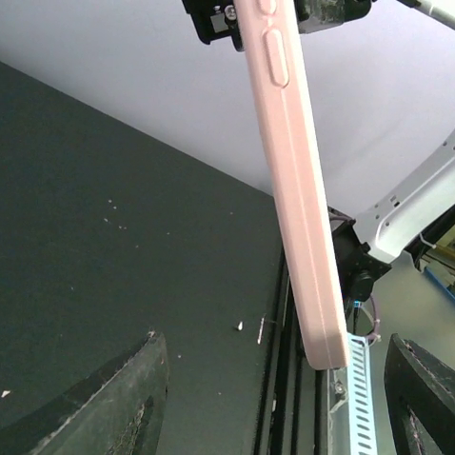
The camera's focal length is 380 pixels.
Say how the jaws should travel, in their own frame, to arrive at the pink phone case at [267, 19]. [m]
left by 0.003 m, up by 0.077 m, forward by 0.016 m

